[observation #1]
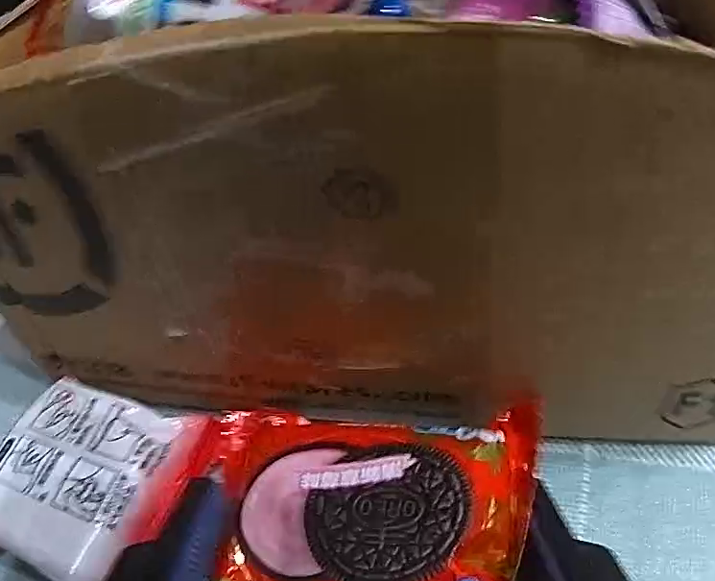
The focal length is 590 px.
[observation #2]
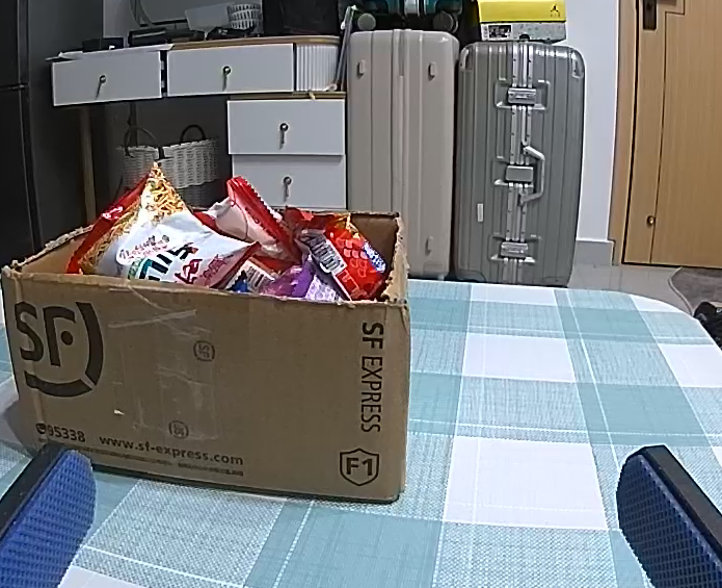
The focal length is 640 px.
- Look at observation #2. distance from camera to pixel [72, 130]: 93.0 inches
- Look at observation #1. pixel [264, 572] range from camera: 4.0 inches
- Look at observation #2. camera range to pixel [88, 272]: 13.2 inches
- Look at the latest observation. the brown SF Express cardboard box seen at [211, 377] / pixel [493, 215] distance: 68.6 inches
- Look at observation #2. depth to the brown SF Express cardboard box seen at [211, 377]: 11.8 inches
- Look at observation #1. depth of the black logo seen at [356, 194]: 4.0 inches
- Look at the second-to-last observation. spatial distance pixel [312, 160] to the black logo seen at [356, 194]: 0.4 inches
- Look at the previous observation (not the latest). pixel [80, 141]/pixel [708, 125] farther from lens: pixel [80, 141]
